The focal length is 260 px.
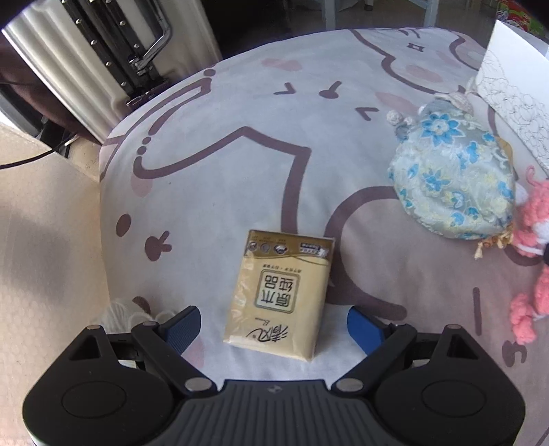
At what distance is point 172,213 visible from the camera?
21.1cm

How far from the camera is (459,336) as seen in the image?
0.075 m

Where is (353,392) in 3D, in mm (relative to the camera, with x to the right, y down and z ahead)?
(21, 37, 57)

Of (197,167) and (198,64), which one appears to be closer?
(197,167)

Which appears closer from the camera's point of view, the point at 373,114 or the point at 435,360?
the point at 435,360

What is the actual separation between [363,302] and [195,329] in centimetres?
10.6

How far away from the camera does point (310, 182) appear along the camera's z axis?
7.63 inches

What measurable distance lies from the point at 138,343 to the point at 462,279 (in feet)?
0.652

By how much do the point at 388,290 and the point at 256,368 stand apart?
10.2 cm

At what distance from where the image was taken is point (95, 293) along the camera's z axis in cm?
20.8

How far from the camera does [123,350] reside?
0.275 feet

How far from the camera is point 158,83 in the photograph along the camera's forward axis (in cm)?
27.7

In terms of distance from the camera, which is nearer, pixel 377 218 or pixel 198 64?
pixel 377 218

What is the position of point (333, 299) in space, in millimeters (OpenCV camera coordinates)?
(39, 32, 163)

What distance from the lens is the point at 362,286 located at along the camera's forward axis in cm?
16.2

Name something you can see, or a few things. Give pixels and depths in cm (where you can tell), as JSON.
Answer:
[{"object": "silver suitcase", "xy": [102, 58]}, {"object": "white shoebox", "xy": [515, 79]}, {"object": "blue floral pouch", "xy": [452, 181], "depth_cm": 13.1}, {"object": "tan tissue pack", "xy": [280, 294], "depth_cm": 14.5}, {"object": "patterned bedsheet", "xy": [240, 154], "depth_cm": 21.5}]

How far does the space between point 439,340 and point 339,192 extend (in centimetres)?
13.5

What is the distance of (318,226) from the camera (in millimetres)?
181
